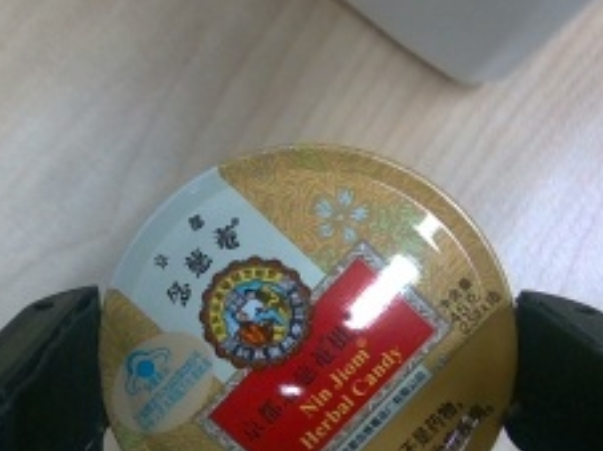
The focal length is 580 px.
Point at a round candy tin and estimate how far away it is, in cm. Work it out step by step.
Location: (309, 354)
Endpoints: (102, 351), (514, 351)
Span in pixels = 514 - 102 = 412 px
True span ≈ 6.5 cm
Depth = focal length × true span / span in pixels = 580 × 6.5 / 412 = 9.2 cm
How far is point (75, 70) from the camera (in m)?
0.17
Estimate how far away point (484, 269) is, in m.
0.09
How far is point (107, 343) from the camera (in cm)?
9.2
